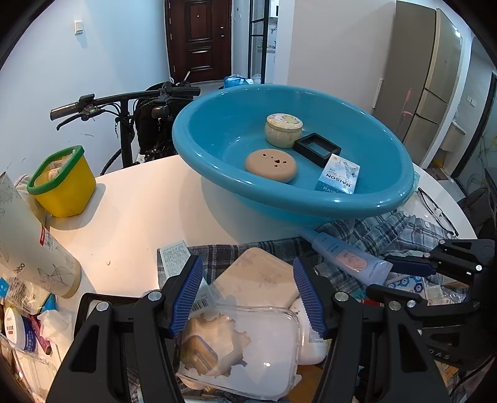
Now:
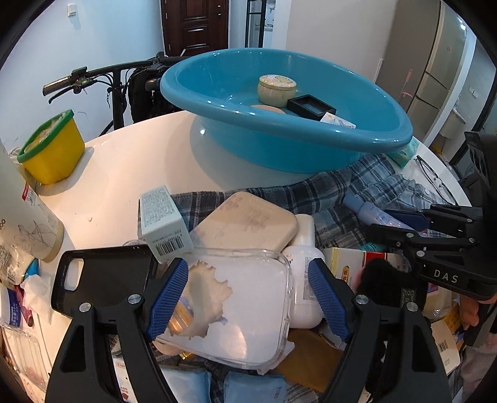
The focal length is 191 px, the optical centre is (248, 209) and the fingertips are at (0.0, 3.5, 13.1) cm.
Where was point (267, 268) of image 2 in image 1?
[279, 321]
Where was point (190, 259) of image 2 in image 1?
[212, 313]
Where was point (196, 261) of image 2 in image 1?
[218, 314]
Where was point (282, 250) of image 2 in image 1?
[292, 303]
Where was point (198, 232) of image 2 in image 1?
[217, 287]
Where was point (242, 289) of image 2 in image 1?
[258, 338]
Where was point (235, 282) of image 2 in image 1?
[253, 333]
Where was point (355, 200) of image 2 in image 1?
[357, 251]
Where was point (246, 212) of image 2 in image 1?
[260, 269]
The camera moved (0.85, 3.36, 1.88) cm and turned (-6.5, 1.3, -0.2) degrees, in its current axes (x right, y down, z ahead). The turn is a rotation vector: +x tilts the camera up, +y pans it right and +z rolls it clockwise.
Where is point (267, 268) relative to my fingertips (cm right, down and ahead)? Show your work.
Same point in image 1: (279, 321)
Lens distortion: too large to triangulate
Estimated depth: about 11.8 cm
Right of the camera: about 1.2 cm
Down from the camera: about 3.8 cm
Offset = (right, down, depth) - fingertips = (1.2, 3.8, 11.8) - (0.0, 3.5, 13.1) = (1.2, 0.3, -1.3) cm
Between the fingers? yes
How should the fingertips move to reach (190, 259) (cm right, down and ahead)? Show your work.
Same point in image 1: (212, 313)
Lens distortion: too large to triangulate
Estimated depth: about 13.2 cm
Right of the camera: about -4.2 cm
Down from the camera: about 3.7 cm
Offset = (right, down, depth) - fingertips = (-4.2, 3.7, 13.2) - (0.0, 3.5, 13.1) = (-4.2, 0.2, 0.1) cm
Between the fingers? maybe
